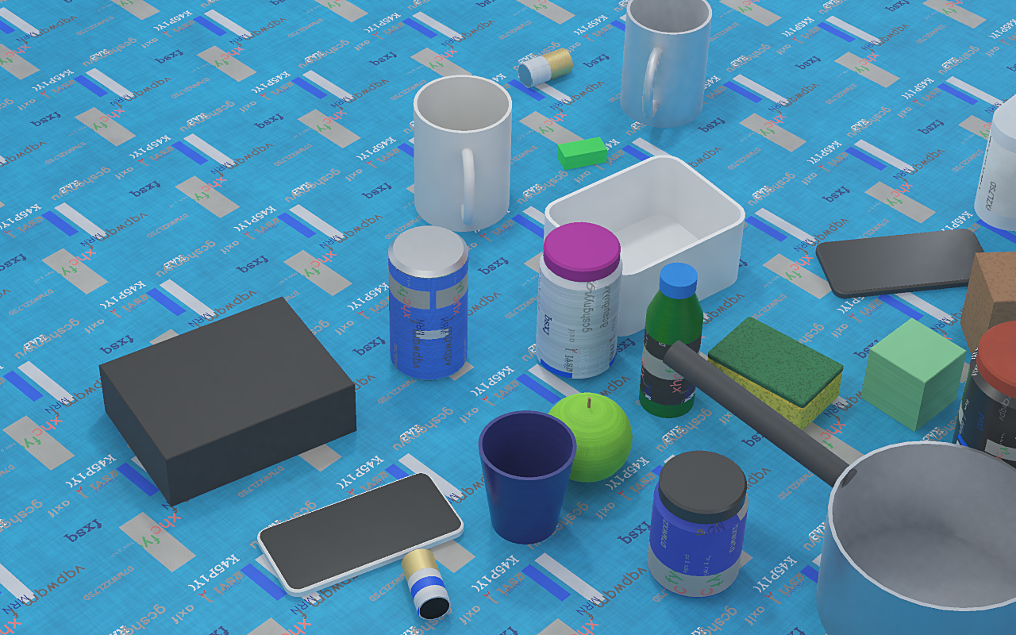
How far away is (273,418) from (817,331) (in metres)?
0.493

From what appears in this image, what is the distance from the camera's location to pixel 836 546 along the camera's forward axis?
1540 mm

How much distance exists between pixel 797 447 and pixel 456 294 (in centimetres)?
31.6

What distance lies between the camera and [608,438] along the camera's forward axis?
1669 mm

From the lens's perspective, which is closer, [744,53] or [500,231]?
[500,231]

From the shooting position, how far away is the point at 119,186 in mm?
1984

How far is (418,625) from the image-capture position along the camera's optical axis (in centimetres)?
159.5

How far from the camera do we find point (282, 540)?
164.5 centimetres

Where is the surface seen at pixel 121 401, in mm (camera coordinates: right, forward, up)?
(-310, 1698, -67)

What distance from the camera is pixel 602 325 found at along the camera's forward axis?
1760 mm

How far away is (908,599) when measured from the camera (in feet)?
4.919

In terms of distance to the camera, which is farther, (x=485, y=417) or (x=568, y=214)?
(x=568, y=214)

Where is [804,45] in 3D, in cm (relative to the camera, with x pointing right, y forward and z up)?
(30.6, 218.5, 28.1)

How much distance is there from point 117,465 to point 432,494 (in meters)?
0.259

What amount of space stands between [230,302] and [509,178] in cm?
28.7

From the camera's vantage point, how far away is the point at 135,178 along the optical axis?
199.3 centimetres

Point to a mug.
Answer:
(462, 160)

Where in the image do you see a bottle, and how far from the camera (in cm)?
(663,331), 170.6 cm

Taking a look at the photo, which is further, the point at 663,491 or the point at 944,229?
the point at 944,229
